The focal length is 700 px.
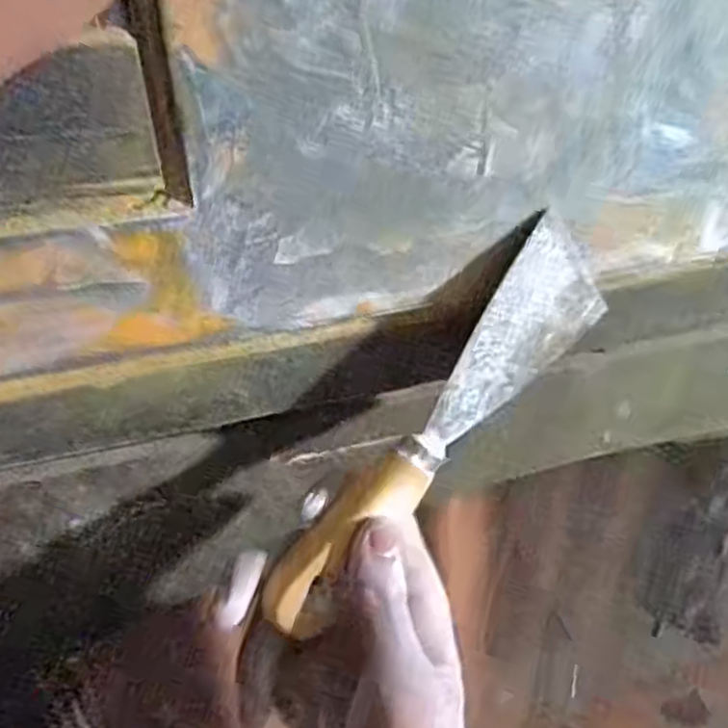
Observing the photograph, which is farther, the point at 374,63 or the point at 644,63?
the point at 644,63

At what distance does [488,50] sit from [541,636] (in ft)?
6.50

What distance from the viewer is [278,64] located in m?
0.19

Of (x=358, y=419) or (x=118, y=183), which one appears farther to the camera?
(x=358, y=419)

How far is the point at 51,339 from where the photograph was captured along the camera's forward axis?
0.715 ft

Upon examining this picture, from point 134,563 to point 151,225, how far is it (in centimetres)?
16.1

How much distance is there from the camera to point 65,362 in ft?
0.74

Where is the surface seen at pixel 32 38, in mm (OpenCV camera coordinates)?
(-68, -67, 142)

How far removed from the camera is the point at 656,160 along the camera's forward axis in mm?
245

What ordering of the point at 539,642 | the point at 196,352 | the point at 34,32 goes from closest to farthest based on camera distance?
the point at 34,32 → the point at 196,352 → the point at 539,642

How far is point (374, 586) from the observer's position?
0.23 meters

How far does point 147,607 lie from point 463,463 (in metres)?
0.16

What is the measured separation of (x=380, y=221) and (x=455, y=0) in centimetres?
6.7

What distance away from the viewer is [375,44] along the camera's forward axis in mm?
197

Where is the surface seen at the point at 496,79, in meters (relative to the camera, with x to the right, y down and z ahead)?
(0.040, -0.086, 0.211)

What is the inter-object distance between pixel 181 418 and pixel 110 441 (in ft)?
0.09

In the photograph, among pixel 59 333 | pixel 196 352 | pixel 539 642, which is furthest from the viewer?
pixel 539 642

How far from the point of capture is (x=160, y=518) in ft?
0.94

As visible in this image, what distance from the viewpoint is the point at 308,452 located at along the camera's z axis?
0.29m

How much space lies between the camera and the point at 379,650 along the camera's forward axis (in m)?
0.22

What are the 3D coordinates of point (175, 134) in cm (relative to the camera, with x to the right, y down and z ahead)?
(-5.3, -6.5, 19.8)

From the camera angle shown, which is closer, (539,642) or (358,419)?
(358,419)
